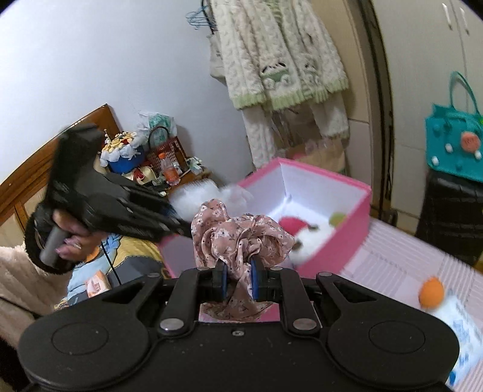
If I'm looking through this camera, how far away is pixel [135, 237]? Reply in plain English. Maybe 19.7 cm.
I wonder if pixel [191, 171] is further away from the camera than pixel [399, 150]. True or false? True.
Please report the distance between the lens and pixel [157, 120]. Reply in plain English. It's roughly 112.6 cm from the lens.
delta depth pixel [191, 78] vs pixel [338, 109]? Reply in plain English. I'd say 19.8 cm.
How much is the distance from pixel [191, 171] to pixel [338, 109]? Reply in plain English. Roughly 83.6 cm.
How far is pixel [375, 221] from where the picture was taken? Reply in plain English. About 36.9 cm from the camera.
If you measured straight from pixel [191, 78] to pixel [375, 221] with a ruler, what would you get? Reply in plain English. That's roughly 130.0 cm.
Please compute the straight-line distance between pixel [157, 120] and pixel [399, 150]. Reply in plain English. It comes to 124.1 cm.
